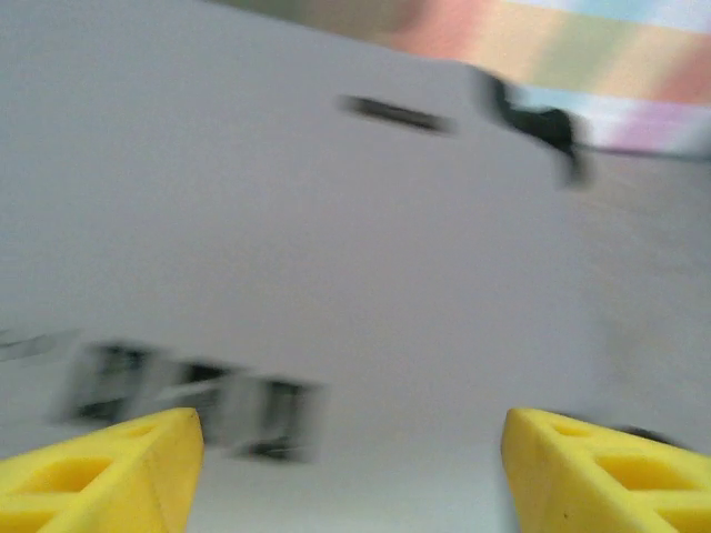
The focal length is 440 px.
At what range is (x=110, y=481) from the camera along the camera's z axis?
0.062 metres

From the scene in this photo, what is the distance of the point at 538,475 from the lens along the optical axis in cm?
7.7

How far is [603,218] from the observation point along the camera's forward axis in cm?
54.2

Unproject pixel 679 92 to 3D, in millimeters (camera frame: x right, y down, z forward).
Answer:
(423, -225, 553)

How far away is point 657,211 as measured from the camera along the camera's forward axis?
22.40 inches

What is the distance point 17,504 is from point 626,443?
0.299 feet

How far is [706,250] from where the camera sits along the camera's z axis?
55.0 centimetres

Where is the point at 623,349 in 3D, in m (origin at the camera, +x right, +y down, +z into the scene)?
(0.285, 0.084, 0.448)

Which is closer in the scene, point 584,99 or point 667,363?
point 667,363

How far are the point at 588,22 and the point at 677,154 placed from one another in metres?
0.317

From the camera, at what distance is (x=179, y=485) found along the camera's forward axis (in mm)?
82

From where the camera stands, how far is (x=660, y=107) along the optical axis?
1.871ft

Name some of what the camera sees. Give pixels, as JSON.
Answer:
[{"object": "white luggage", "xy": [334, 245]}]

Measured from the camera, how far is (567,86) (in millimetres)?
524

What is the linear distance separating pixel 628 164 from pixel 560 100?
0.518 ft

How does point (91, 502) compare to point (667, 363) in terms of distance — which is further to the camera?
point (667, 363)

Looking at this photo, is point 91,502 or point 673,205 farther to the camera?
point 673,205
